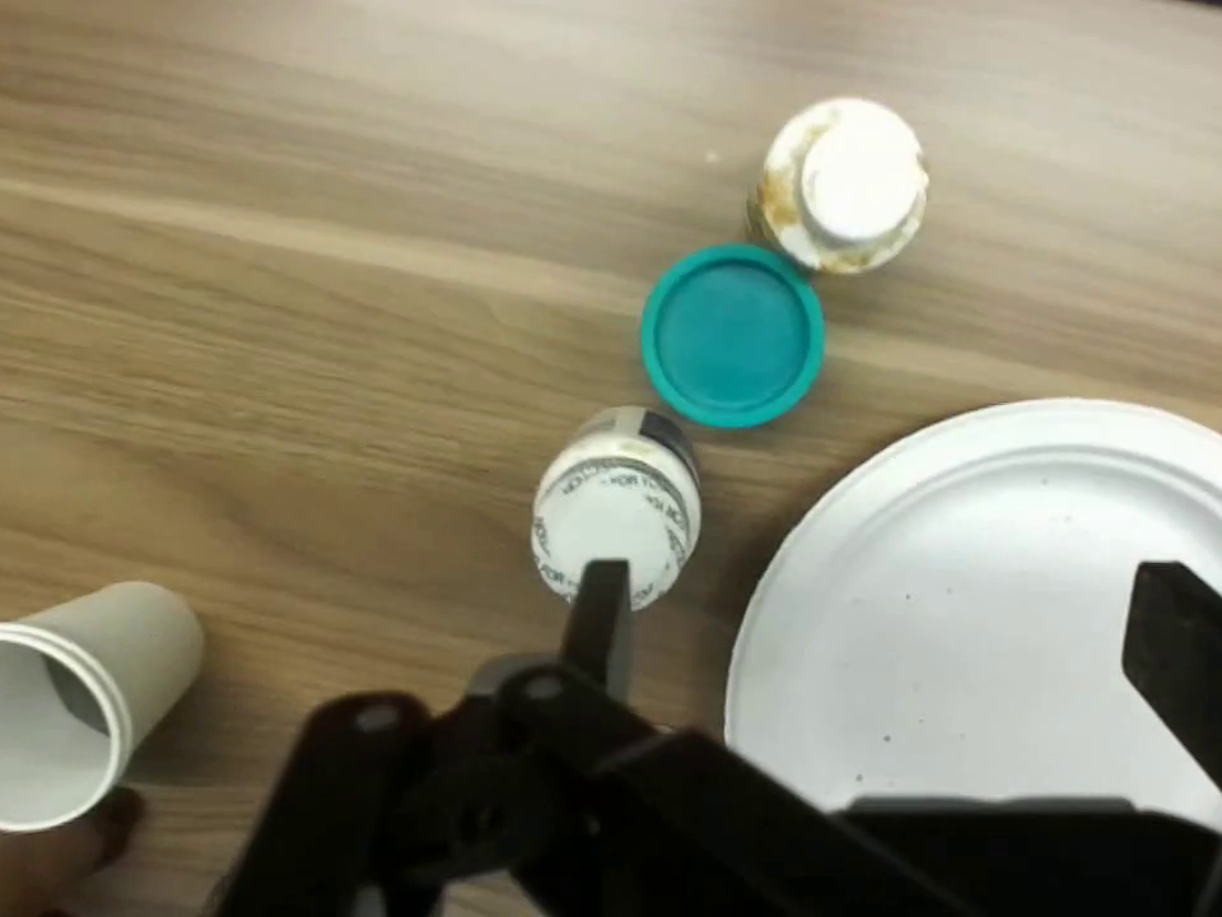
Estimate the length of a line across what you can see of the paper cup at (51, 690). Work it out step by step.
Actual size ~ 5.9 cm
Opposite edges: (29, 617), (87, 809)
Apparent size = sqrt((87 - 29)**2 + (809 - 617)**2) = 201 px
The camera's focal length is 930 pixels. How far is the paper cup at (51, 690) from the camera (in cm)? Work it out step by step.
Depth = focal length * actual size / apparent size = 930 * 5.9 / 201 = 27.3 cm
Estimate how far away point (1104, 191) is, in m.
0.302
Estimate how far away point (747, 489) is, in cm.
32.0
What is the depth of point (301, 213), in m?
0.301
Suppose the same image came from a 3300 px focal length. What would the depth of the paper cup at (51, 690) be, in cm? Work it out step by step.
Depth = focal length * actual size / apparent size = 3300 * 5.9 / 201 = 96.9 cm
